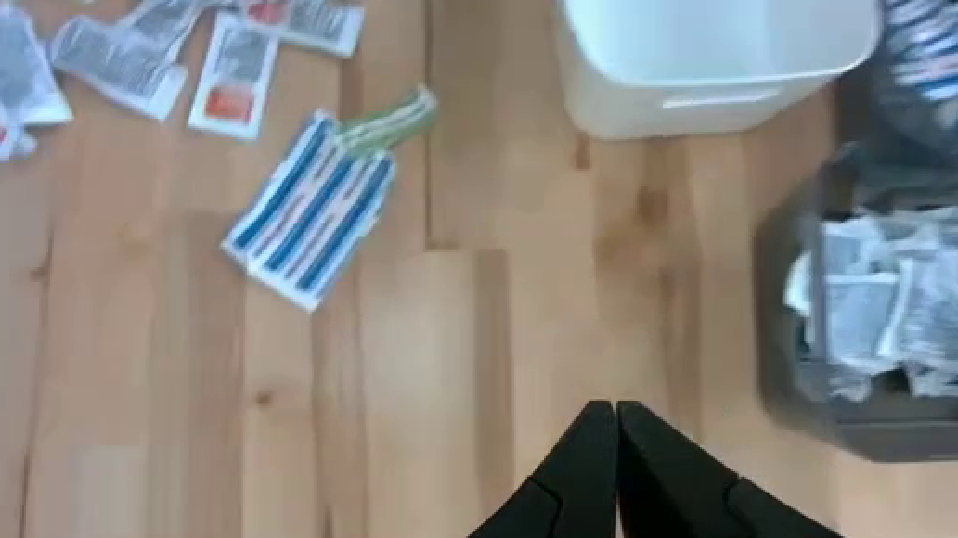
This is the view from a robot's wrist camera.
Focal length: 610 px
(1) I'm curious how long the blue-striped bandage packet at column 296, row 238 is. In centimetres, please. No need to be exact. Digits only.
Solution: 8
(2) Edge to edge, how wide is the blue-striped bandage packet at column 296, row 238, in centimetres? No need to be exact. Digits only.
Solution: 5
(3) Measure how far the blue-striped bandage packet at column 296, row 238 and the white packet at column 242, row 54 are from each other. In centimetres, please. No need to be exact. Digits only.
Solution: 10
